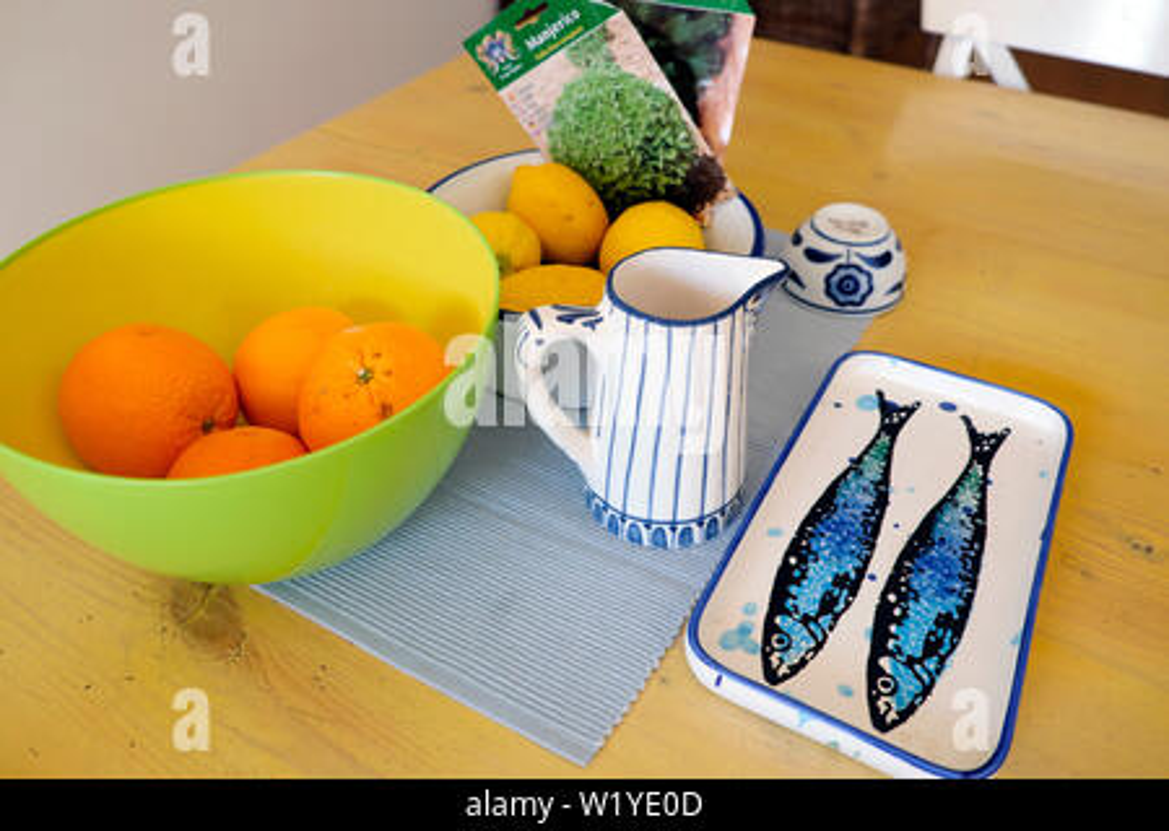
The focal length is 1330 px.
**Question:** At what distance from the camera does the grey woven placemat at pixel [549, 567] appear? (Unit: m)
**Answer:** About 0.621 m.

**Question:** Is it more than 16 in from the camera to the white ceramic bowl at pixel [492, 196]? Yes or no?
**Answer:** yes

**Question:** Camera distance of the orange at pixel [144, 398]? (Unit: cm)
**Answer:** Depth: 59.2 cm.

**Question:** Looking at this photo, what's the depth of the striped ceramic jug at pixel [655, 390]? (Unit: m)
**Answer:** That's 0.577 m.

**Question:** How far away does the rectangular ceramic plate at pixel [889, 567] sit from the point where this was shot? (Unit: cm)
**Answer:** I'd estimate 61.2 cm.

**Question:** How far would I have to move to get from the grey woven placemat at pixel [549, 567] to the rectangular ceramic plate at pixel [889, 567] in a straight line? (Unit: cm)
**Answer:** They're about 15.7 cm apart.

